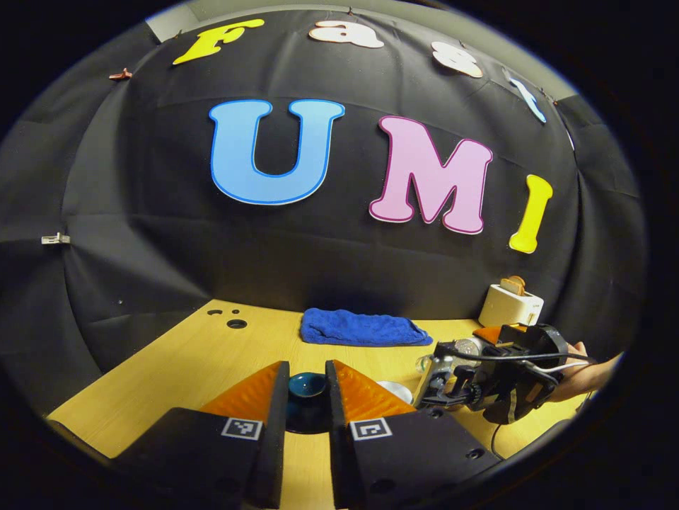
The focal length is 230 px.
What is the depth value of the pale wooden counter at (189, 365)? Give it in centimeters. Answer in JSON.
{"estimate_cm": 29.6}

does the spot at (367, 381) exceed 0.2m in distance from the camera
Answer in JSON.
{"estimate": false}

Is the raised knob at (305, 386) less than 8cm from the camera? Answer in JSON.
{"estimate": false}

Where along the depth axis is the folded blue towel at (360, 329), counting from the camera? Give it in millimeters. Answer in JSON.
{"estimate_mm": 565}

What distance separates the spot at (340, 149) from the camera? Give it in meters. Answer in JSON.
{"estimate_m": 0.481}

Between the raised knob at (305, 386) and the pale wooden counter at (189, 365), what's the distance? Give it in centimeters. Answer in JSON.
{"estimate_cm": 34.2}

